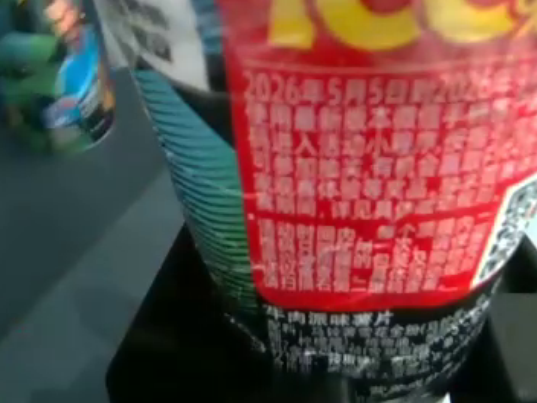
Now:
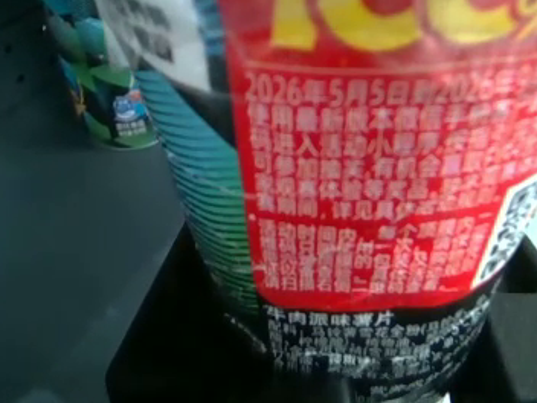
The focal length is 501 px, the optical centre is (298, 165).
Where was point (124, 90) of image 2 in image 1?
[53, 99]
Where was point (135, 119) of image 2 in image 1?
[67, 126]
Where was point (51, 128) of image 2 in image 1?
out of view
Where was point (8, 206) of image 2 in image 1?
out of view
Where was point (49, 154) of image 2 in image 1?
out of view
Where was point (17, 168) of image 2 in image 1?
out of view
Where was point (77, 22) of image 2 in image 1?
out of view
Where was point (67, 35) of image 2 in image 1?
out of view
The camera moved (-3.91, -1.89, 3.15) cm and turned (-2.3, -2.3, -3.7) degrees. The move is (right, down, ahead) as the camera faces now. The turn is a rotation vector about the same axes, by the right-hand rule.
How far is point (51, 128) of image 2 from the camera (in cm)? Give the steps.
In image 1: out of view, so can't triangulate
Depth ~ 32.3 cm
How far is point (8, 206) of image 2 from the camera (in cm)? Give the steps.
In image 1: out of view, so can't triangulate
Depth ~ 28.4 cm
